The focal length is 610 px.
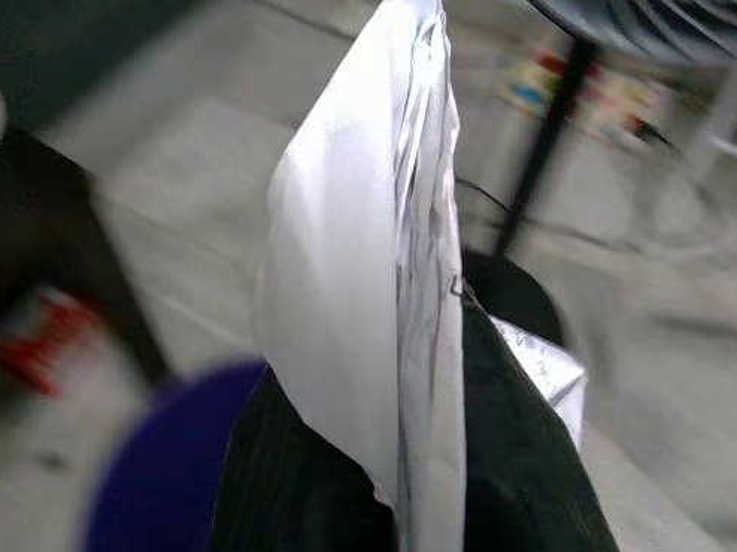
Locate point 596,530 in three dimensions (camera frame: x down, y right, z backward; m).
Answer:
(0.025, 0.022, -0.061)

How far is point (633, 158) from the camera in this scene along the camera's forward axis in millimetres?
1061

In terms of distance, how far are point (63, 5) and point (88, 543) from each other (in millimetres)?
814

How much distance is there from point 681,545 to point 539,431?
0.87m

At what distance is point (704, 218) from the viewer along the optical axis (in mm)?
1012

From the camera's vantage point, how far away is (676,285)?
3.110 feet

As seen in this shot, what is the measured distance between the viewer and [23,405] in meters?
0.81

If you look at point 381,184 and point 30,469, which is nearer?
point 381,184

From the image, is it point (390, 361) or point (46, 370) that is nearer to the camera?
point (390, 361)

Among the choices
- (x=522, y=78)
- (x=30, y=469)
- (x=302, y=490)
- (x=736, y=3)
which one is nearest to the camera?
(x=302, y=490)

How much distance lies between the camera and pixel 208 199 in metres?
0.92

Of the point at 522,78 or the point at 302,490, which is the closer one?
the point at 302,490

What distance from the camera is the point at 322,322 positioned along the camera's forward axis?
0.06m

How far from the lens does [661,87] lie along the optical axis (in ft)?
3.72

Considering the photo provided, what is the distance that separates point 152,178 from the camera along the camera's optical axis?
3.040ft

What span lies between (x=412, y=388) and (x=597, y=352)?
0.88m

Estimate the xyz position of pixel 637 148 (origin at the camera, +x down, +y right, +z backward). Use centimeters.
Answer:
(-22.1, 46.2, -107.1)

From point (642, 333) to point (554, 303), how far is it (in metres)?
0.14

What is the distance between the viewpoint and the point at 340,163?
0.07 m

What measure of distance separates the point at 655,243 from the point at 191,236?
0.72 metres

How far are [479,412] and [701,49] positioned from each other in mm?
343

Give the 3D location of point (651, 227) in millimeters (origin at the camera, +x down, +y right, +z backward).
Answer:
(-78, 446, -992)

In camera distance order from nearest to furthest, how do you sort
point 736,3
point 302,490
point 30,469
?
point 302,490 < point 736,3 < point 30,469
